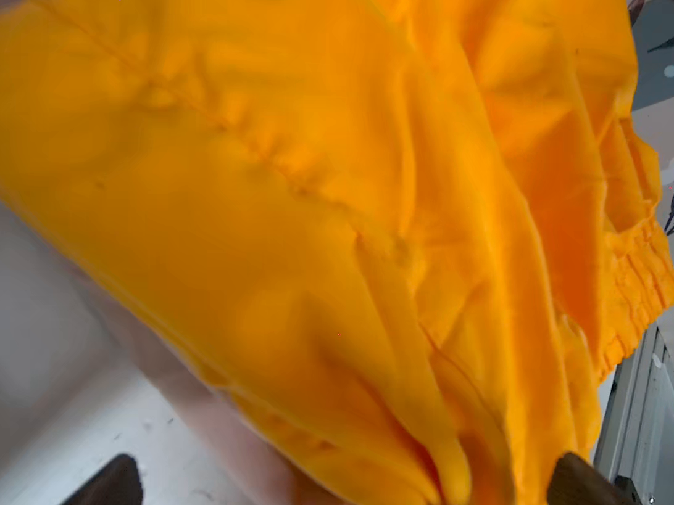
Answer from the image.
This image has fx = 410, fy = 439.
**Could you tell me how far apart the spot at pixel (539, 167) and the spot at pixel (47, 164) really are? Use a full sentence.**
Between the spot at pixel (539, 167) and the spot at pixel (47, 164), the distance is 17.4 cm.

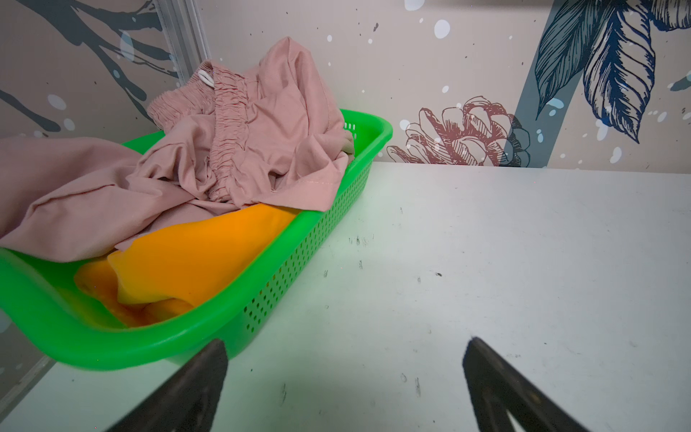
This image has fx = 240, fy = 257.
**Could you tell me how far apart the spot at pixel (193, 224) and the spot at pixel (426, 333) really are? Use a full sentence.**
Between the spot at pixel (193, 224) and the spot at pixel (426, 333), the distance is 20.3 cm.

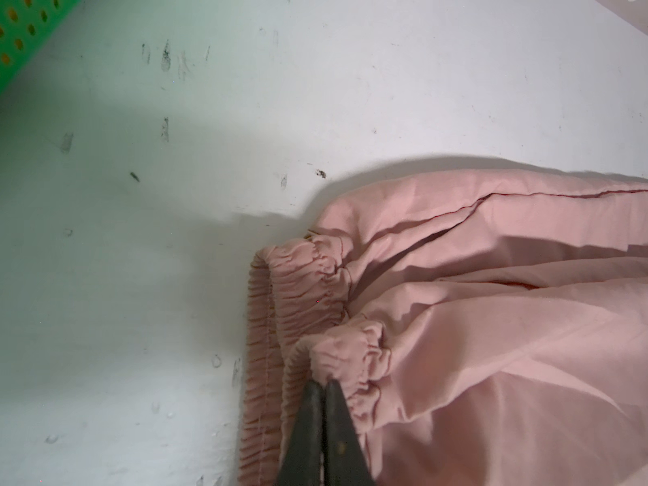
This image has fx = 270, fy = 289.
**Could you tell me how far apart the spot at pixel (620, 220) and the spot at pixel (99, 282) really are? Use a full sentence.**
Between the spot at pixel (620, 220) and the spot at pixel (99, 282), the distance is 40.5 cm.

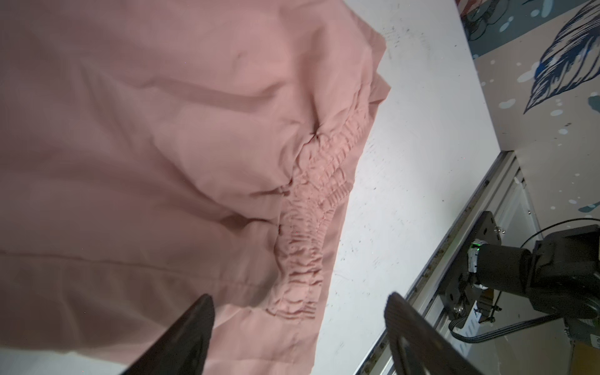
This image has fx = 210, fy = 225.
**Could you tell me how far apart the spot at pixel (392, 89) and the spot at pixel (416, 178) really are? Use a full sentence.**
Between the spot at pixel (392, 89) and the spot at pixel (416, 178), the distance is 12.1 cm.

